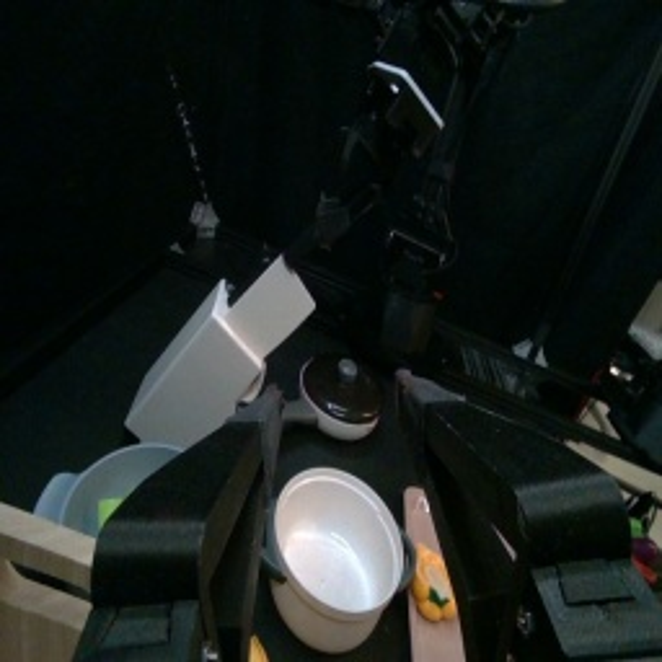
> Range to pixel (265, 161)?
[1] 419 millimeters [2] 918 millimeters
2
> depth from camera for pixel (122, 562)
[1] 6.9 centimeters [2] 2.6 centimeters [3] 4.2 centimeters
1
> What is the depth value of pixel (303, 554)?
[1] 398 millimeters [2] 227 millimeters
1
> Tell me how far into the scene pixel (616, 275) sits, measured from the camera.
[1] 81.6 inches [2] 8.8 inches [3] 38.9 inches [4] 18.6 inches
3
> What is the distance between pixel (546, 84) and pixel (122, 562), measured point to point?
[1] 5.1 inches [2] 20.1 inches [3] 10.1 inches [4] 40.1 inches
4
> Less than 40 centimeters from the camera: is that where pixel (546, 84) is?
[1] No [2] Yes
1
